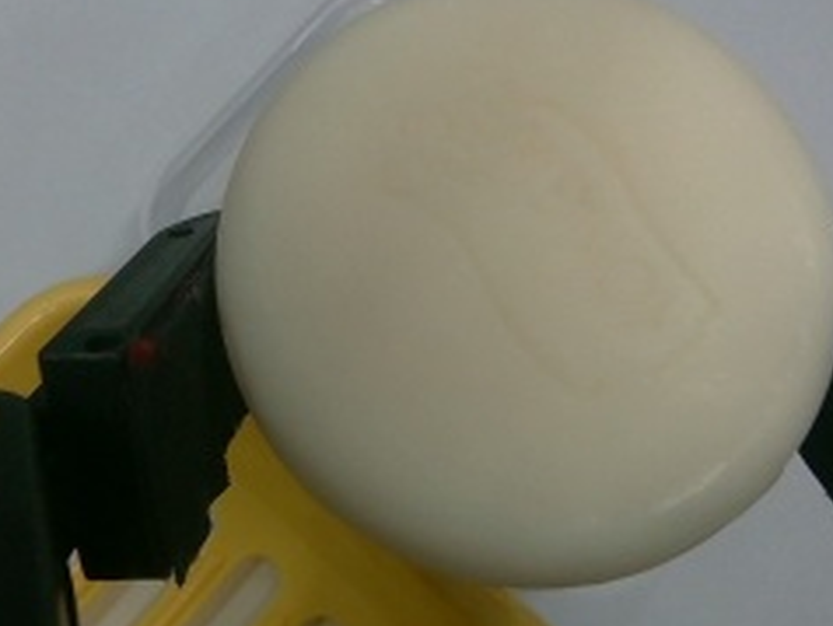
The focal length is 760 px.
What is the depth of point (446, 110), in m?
0.07
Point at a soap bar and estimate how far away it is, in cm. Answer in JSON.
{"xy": [533, 278], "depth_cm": 6.9}
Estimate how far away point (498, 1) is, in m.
0.08
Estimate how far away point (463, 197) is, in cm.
7.1
